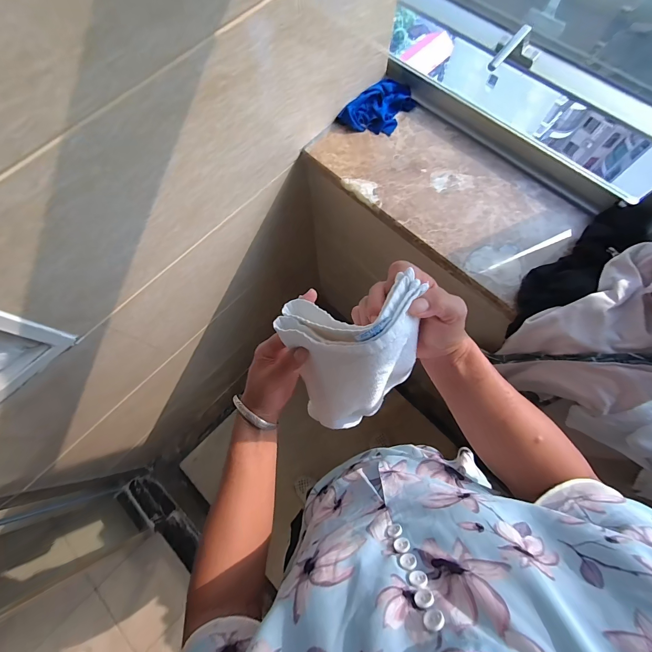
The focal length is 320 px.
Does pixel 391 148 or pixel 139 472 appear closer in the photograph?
pixel 391 148

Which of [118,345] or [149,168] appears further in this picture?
[118,345]

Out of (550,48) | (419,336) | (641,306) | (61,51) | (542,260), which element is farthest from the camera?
(550,48)

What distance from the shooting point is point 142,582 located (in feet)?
5.650

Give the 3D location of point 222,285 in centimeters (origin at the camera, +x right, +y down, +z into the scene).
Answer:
(-32.7, -12.9, 100.2)

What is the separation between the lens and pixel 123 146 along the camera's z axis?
48.7 cm

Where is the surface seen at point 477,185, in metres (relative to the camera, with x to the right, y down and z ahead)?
(0.350, -0.325, 0.728)

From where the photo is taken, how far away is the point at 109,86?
0.420m

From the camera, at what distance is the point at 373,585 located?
22.9 centimetres

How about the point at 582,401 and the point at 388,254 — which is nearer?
the point at 582,401

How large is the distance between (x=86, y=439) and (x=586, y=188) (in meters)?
1.550

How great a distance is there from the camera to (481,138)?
0.763m

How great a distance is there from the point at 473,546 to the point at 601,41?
119.1cm

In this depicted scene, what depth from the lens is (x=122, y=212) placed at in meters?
0.575

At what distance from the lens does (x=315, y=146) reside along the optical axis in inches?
30.78

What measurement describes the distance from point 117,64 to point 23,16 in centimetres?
9.6

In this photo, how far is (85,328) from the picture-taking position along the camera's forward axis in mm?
722

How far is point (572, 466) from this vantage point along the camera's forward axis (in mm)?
353

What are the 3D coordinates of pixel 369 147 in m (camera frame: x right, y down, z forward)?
(0.107, -0.439, 0.778)

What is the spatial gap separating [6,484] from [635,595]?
5.702 ft

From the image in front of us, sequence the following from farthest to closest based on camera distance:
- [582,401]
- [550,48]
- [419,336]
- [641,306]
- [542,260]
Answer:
[550,48] > [542,260] > [582,401] > [641,306] > [419,336]

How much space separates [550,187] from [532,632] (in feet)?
2.643

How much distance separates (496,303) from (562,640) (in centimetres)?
55.7
